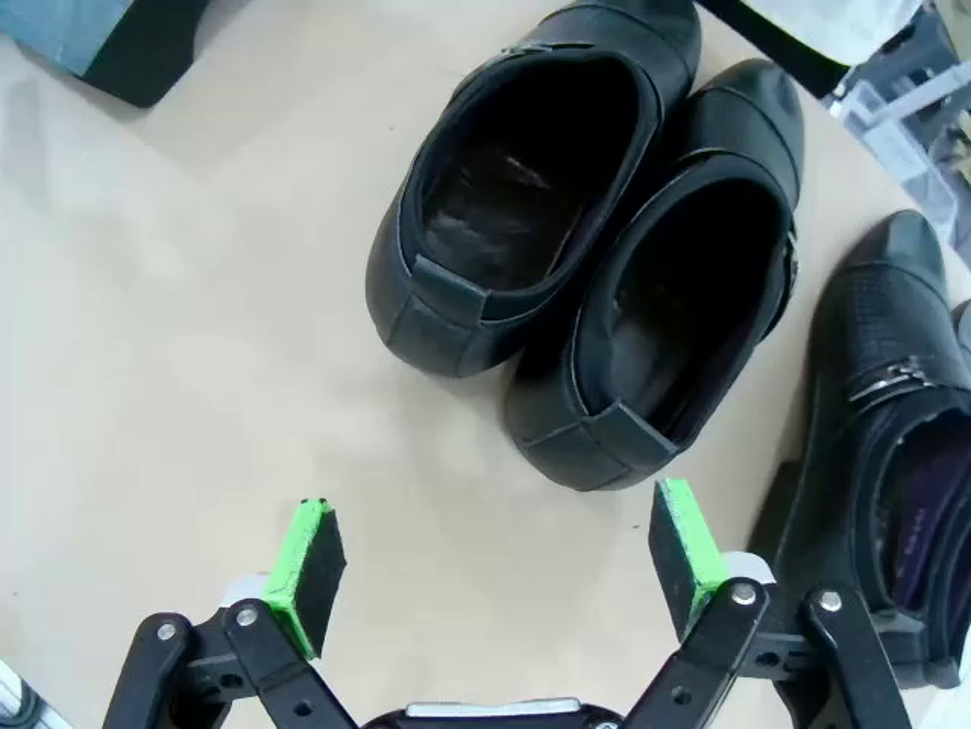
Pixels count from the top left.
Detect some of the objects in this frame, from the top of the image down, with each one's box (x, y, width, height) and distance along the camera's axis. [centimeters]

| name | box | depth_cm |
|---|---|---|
| black leather shoe | [366, 0, 333, 377] | 23.2 |
| black leather shoe | [505, 59, 298, 432] | 23.7 |
| clear plastic container | [837, 80, 122, 165] | 128.8 |
| black leather shoe | [749, 211, 222, 477] | 18.7 |

